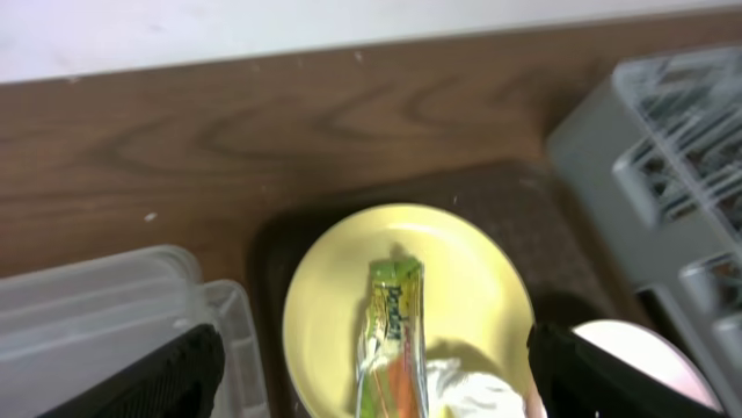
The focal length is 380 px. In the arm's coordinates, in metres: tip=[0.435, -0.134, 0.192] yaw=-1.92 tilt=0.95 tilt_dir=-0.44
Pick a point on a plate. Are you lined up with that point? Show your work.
Plate: pixel (478, 303)
Spot straight below the gripper: (336, 386)
Gap right in the picture ~ 0.111 m
Gap up in the picture ~ 0.062 m
Picture right, in the arm's axes = (cos(yaw), sin(yaw)) = (cos(-1.92), sin(-1.92)) = (-0.342, -0.940)
Picture up, in the arm's axes = (-sin(yaw), cos(yaw)) = (0.940, -0.342)
Move = gap right * picture right + gap up * picture up = 0.111 * (-0.342, -0.940) + 0.062 * (0.940, -0.342) = (0.020, -0.126) m
Target = tip + move = (0.435, -0.134) + (0.020, -0.126) = (0.455, -0.260) m
Length of the move = sqrt(0.020**2 + (-0.126)**2) = 0.128 m
Lined up (within 0.02 m)? 0.128 >= 0.02, so no
